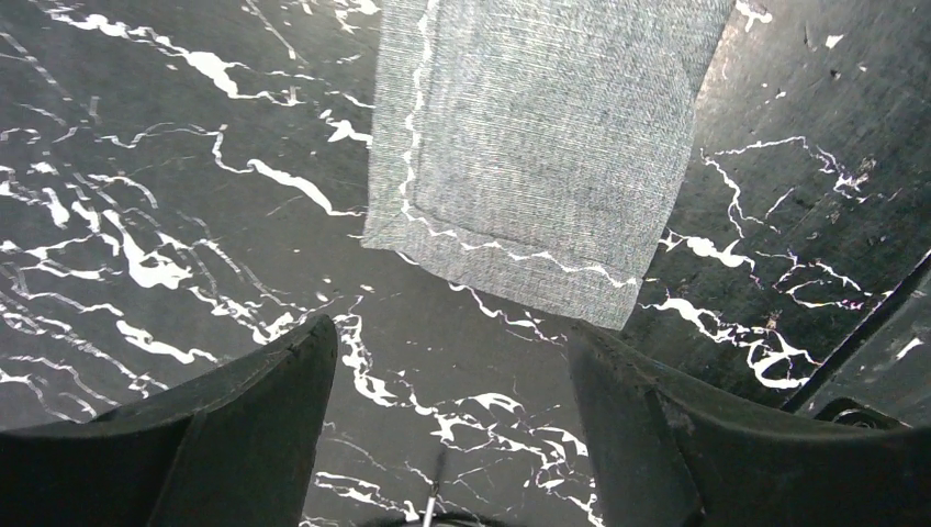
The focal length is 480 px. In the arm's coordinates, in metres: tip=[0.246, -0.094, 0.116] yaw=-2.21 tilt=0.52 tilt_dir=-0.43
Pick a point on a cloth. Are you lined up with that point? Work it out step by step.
Cloth: pixel (538, 90)
Going straight down, the gripper lands at: (468, 253)
Gap right in the picture ≈ 0.026 m
Gap up in the picture ≈ 0.068 m
Picture right, in the arm's axes = (cos(yaw), sin(yaw)) = (cos(-2.21), sin(-2.21)) = (-0.597, -0.803)
Picture up, in the arm's axes = (-sin(yaw), cos(yaw)) = (0.803, -0.597)
Move = gap right × picture right + gap up × picture up = 0.026 × (-0.597, -0.803) + 0.068 × (0.803, -0.597) = (0.039, -0.061) m
New position = tip + move = (0.246, -0.094) + (0.039, -0.061) = (0.285, -0.155) m
Distance to move = √(0.039² + (-0.061)²) = 0.072 m
Lined up (within 0.02 m)? 0.072 ≥ 0.02, so no
